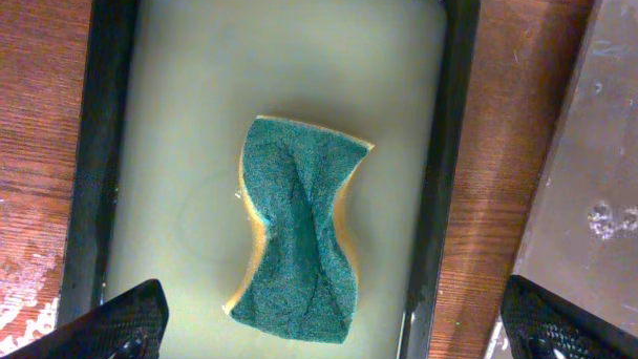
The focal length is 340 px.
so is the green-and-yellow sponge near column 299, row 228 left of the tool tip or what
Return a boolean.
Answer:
true
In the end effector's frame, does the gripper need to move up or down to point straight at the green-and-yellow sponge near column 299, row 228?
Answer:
You'd move down.
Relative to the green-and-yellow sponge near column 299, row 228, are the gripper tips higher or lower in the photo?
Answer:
The gripper tips are lower in the photo.
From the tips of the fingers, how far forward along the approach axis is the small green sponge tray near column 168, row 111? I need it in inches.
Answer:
Roughly 4.9 inches ahead of the tips.
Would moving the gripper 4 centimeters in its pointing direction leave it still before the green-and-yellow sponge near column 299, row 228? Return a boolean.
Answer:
true
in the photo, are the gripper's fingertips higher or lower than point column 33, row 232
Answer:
The gripper's fingertips are lower in the photo.
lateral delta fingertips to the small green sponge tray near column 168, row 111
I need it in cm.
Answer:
9.8 centimeters left or so.
